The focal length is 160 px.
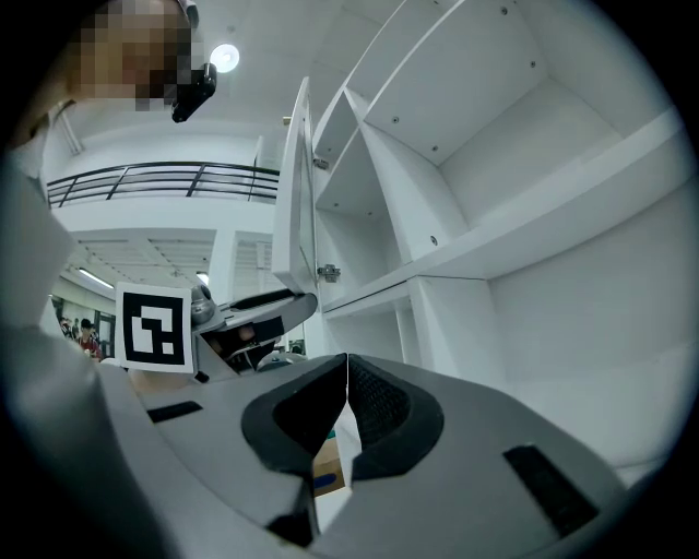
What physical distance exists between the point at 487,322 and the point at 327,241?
0.410 meters

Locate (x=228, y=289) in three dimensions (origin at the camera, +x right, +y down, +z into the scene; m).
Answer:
(-1.183, 0.130, 1.413)

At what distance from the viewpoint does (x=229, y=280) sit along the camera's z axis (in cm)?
144.5

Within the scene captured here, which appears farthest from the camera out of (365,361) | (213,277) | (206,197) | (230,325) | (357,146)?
(206,197)

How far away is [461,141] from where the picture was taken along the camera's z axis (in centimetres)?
27.9

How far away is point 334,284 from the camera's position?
424 millimetres

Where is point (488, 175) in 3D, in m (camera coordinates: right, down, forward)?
(0.294, -0.214, 0.252)

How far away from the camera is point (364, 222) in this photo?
0.553 metres

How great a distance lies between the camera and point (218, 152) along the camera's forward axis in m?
1.988

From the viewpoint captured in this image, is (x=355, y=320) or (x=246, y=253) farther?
(x=246, y=253)

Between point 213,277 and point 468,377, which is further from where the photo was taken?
point 213,277

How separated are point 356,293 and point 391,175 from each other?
7.15 inches

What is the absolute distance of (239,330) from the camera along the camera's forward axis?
0.422ft

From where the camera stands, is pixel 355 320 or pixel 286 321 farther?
pixel 355 320

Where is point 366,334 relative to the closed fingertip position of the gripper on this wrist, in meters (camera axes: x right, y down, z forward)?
(0.051, 0.096, 0.302)

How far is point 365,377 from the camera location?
0.084 m

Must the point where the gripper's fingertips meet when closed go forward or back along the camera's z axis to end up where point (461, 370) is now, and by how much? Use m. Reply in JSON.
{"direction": "forward", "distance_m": 0.039}

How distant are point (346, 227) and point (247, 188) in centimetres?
236.0

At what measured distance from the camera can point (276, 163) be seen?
3.033m

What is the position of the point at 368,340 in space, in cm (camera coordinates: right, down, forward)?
(5.0, 16.3, 40.6)

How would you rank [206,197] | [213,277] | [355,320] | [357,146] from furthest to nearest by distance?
[206,197], [213,277], [355,320], [357,146]

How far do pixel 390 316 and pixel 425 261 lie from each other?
344mm

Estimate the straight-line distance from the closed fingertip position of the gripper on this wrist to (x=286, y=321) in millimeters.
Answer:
76

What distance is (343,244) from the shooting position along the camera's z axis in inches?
18.90

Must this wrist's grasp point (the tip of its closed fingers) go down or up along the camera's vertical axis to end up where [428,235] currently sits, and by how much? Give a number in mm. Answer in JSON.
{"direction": "up", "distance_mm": 106}

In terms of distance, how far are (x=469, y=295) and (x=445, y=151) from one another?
1.165 ft

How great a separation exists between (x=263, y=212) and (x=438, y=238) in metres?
2.081
